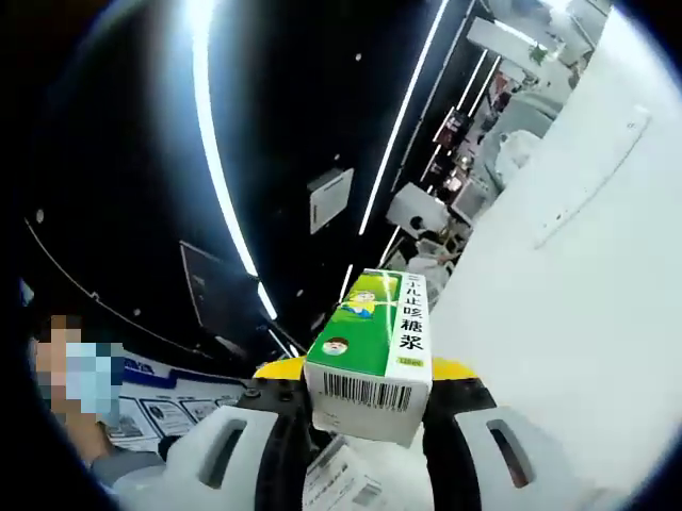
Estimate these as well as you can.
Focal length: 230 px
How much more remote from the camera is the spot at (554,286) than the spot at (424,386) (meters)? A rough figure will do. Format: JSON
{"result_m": 0.09}

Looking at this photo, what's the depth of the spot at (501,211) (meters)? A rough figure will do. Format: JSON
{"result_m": 0.49}

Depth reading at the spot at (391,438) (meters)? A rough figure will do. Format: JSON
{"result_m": 0.08}

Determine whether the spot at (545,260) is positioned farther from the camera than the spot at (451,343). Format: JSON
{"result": false}

